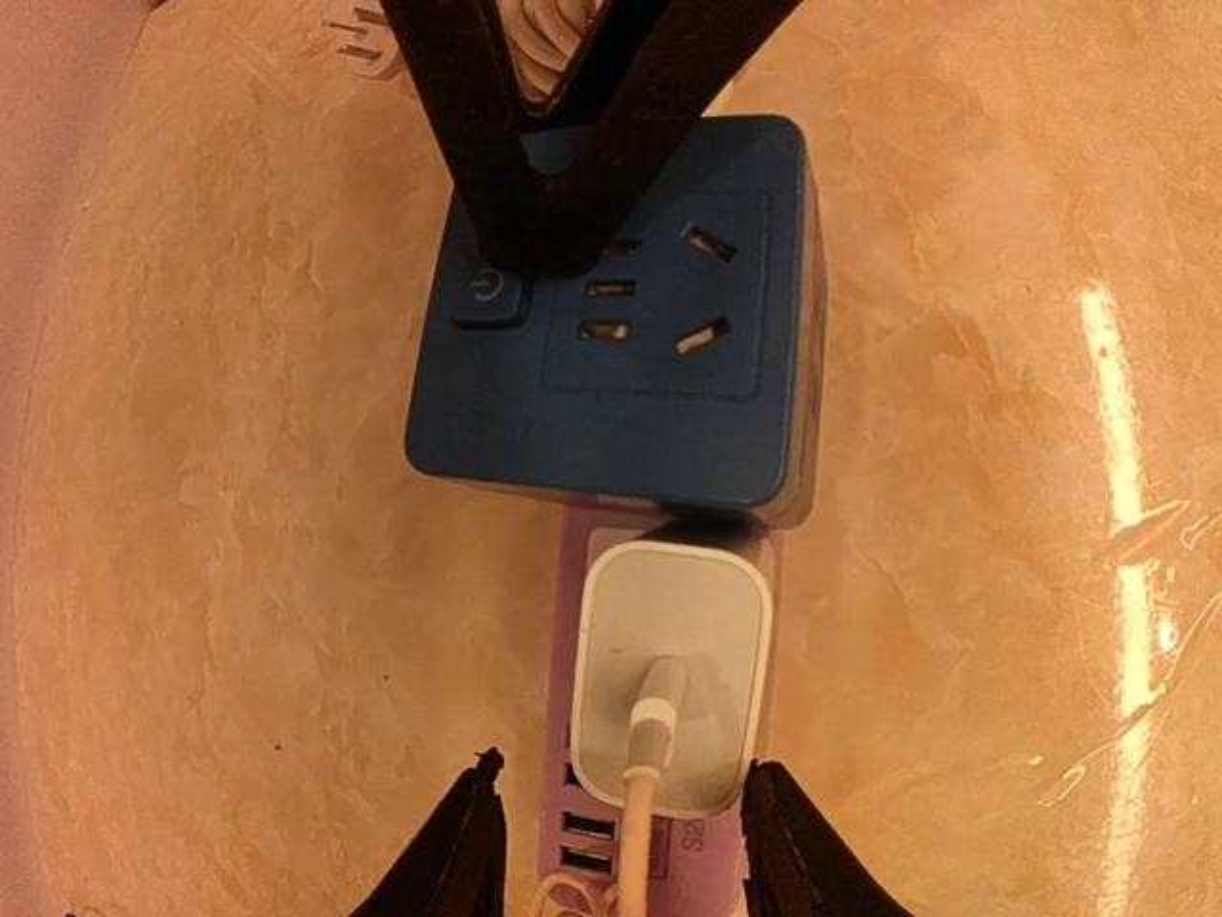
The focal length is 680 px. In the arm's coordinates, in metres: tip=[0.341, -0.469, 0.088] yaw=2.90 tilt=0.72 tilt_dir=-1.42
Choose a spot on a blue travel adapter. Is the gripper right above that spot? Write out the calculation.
Blue travel adapter: at (655, 381)
Spot straight below the gripper: (621, 793)
Error right in the picture ≈ 0.010 m
Error up in the picture ≈ 0.059 m
Picture right, in the arm's axes = (cos(yaw), sin(yaw)) = (cos(2.90), sin(2.90)) = (-0.971, 0.239)
Picture up, in the arm's axes = (-sin(yaw), cos(yaw)) = (-0.239, -0.971)
Move = error right × picture right + error up × picture up = 0.010 × (-0.971, 0.239) + 0.059 × (-0.239, -0.971) = (-0.024, -0.055) m
Target = tip + move = (0.341, -0.469) + (-0.024, -0.055) = (0.317, -0.524) m
Length of the move = √((-0.024)² + (-0.055)²) = 0.060 m
Lined up (within 0.02 m)? 0.060 ≥ 0.02, so no
